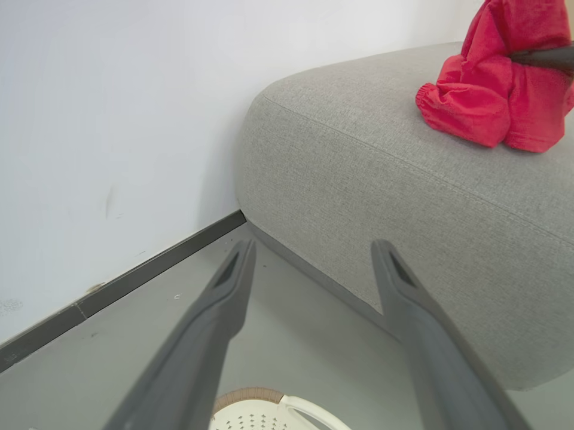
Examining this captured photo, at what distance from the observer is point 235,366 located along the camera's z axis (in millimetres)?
440

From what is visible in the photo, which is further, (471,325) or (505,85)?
(471,325)

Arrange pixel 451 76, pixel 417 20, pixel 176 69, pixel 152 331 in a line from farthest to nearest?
1. pixel 417 20
2. pixel 152 331
3. pixel 176 69
4. pixel 451 76

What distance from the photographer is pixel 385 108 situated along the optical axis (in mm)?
345

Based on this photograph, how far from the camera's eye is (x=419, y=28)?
2.470 ft

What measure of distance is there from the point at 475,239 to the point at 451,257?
0.100ft

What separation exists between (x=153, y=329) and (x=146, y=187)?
0.725ft

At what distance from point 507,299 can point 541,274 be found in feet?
0.134

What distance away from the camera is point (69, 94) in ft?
1.025

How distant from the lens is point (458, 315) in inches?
12.13

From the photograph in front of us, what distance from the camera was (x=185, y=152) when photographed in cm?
45.6

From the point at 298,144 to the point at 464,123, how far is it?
198 mm

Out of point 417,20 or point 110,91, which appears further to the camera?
point 417,20

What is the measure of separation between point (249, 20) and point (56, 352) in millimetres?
549

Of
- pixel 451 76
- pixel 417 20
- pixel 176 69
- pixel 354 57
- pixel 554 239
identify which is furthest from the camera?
pixel 417 20

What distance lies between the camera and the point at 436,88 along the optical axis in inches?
11.86

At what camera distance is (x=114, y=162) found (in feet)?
1.274

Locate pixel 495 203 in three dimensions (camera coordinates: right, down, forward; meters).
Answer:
(0.203, -0.011, 0.259)

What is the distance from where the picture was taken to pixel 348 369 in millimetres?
444

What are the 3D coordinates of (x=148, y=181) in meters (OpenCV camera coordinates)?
(-0.199, -0.049, 0.442)

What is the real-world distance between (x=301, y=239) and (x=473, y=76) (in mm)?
301

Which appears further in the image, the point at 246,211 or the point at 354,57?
the point at 354,57

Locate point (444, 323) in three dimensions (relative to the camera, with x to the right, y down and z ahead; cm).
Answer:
(3.6, 2.5, 6.2)
